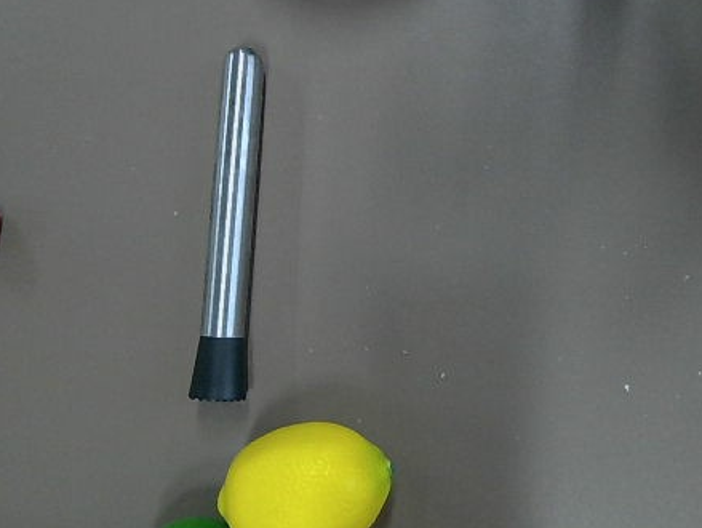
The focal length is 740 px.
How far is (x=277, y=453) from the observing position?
0.379 meters

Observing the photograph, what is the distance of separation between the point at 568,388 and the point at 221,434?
20.0 centimetres

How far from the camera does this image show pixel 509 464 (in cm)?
40.2

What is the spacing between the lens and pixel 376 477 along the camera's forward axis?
1.247 ft

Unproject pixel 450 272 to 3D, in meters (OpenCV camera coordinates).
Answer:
(0.056, 0.005, 0.416)

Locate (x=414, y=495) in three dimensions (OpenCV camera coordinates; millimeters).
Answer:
(35, 127, 413)

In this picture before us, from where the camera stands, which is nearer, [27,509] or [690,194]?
[690,194]

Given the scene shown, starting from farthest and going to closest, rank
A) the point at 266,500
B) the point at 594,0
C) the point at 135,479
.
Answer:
the point at 135,479, the point at 594,0, the point at 266,500

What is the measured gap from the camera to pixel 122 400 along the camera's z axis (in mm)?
459

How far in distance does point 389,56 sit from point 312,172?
0.082 m

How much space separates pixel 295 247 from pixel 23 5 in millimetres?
256

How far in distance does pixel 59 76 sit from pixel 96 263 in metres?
0.128

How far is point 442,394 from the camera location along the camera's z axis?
1.355 ft

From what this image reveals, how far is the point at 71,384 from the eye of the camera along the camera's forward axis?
0.468 meters

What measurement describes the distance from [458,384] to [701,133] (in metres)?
0.190

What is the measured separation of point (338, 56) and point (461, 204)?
0.386 ft

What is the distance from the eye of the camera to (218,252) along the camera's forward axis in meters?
0.428

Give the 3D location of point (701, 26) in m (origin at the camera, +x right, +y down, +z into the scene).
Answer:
(0.192, -0.130, 0.391)

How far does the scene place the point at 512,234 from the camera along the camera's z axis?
409mm

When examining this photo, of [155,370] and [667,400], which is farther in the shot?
[155,370]

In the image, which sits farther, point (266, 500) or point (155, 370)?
point (155, 370)

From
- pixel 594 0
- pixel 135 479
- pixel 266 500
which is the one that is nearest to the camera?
pixel 266 500

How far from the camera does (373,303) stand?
0.426m
